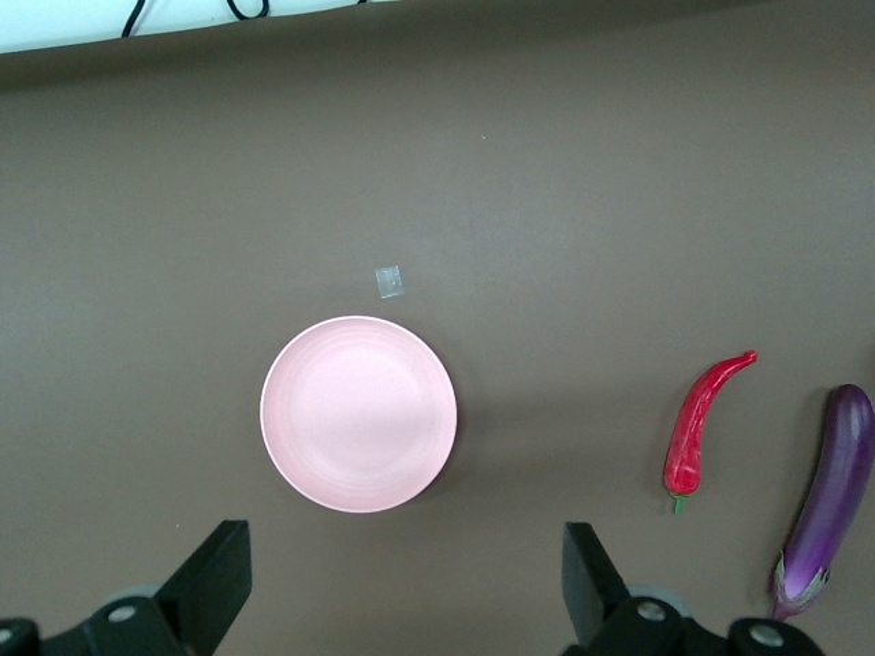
Left/right direction to push the purple eggplant to the slim red chili pepper: left.
With respect to the plate at (357, 395), the slim red chili pepper is positioned to the right in the frame.
